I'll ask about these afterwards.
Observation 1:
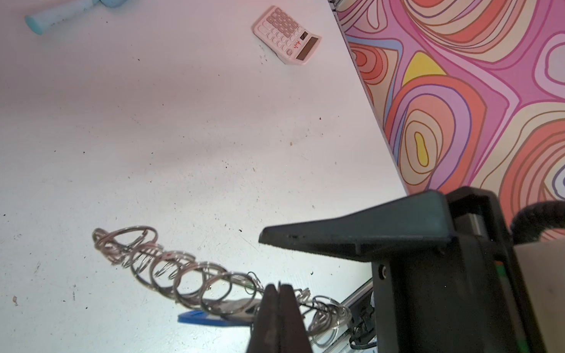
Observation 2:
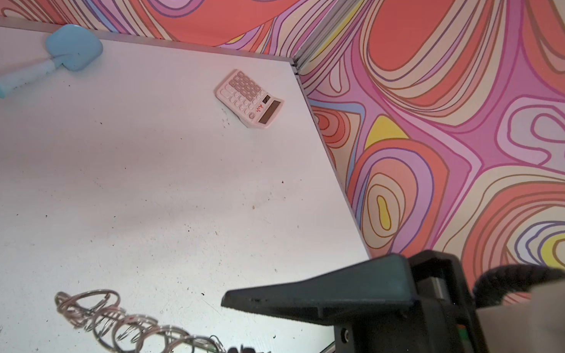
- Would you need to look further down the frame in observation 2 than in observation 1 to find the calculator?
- Yes.
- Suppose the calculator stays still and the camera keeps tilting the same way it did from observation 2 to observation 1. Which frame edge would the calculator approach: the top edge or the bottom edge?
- The top edge.
